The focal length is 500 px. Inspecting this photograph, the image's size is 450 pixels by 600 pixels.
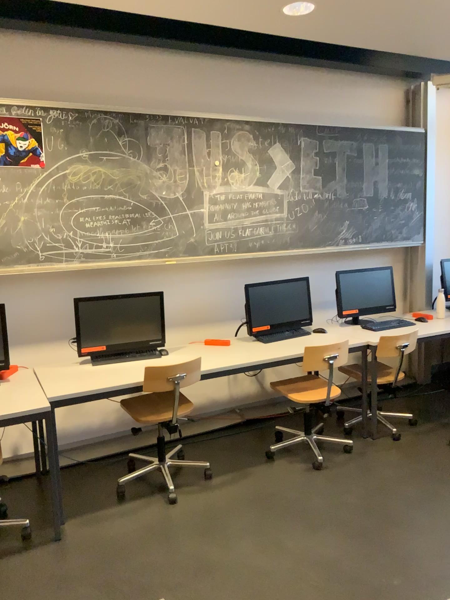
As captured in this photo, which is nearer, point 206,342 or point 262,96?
point 206,342

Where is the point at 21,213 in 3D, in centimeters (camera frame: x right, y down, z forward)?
(-125, -49, 308)

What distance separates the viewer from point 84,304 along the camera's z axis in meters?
3.22

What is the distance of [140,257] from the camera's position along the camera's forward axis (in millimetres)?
3451

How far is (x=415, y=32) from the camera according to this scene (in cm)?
335

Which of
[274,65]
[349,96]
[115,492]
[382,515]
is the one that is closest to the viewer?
[382,515]

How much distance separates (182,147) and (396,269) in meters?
2.33

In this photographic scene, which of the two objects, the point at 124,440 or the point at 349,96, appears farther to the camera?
the point at 349,96

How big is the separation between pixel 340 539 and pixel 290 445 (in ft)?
3.35

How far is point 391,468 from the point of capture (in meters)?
3.16

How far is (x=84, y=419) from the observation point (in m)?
3.74

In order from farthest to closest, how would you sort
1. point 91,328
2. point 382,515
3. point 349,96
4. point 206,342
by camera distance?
point 349,96 → point 206,342 → point 91,328 → point 382,515

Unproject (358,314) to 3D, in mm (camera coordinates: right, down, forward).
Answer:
(1148, 176, 4258)

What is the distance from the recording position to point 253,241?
3840mm

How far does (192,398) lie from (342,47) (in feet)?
9.72

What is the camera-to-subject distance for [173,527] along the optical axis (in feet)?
8.67

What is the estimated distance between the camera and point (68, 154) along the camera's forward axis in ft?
10.4

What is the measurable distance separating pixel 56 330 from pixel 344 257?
8.18 feet

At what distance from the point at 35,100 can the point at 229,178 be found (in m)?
1.41

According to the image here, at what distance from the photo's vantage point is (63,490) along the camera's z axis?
3021 mm

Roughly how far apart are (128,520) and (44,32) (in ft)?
9.86

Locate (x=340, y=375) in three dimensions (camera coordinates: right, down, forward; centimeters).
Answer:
(100, 70, 430)

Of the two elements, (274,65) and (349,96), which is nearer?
(274,65)
